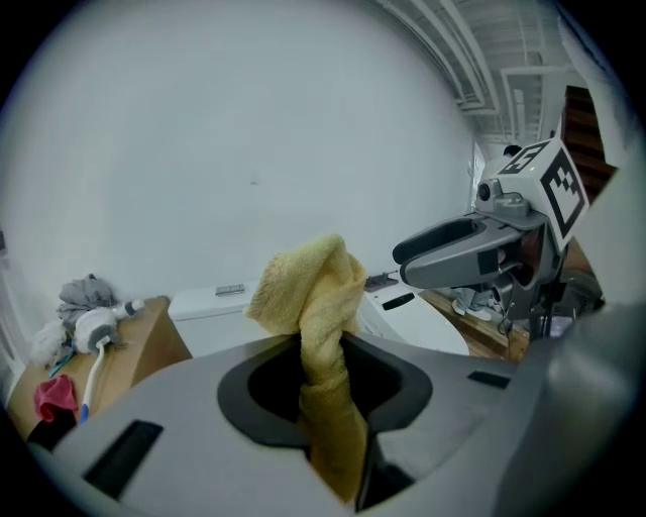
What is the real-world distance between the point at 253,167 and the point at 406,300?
102.9 centimetres

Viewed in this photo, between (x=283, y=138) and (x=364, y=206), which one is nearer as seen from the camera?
(x=283, y=138)

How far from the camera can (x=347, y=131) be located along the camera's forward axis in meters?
0.592

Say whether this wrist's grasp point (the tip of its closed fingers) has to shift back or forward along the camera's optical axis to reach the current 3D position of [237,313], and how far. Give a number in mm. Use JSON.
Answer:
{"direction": "forward", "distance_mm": 295}

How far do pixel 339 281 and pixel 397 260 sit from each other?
9.8cm

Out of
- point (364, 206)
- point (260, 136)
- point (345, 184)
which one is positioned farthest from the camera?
point (364, 206)

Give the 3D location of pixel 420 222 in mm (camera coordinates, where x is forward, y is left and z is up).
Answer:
(1109, -805, 296)

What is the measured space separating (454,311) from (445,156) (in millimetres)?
1528

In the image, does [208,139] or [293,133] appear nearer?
[208,139]

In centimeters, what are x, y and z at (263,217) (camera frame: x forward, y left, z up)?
(56.1, 22.6, 16.0)

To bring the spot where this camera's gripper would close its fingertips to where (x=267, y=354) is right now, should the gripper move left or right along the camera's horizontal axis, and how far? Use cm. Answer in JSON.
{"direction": "left", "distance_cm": 3.6}

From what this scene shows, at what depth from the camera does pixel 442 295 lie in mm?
1456

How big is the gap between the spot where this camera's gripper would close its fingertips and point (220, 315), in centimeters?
42.0

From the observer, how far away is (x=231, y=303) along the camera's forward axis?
1.271 ft

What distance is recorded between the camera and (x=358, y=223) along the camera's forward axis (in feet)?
2.620

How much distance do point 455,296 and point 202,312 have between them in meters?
2.160

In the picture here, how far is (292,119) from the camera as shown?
472 millimetres

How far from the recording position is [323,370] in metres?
0.083

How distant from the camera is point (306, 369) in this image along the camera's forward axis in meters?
0.087

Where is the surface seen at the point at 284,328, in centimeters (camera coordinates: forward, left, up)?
(9.4, 2.5, -4.6)

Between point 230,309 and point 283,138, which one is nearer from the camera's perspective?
point 230,309

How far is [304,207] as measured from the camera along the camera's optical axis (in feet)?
2.055

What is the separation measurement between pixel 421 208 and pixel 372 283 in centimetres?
73.9

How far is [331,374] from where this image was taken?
0.085 metres

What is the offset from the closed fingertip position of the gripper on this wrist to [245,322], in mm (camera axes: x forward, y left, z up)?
(316, 245, -146)

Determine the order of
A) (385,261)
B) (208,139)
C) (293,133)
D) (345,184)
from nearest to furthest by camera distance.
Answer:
(208,139), (293,133), (345,184), (385,261)

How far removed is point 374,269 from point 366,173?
59.6 cm
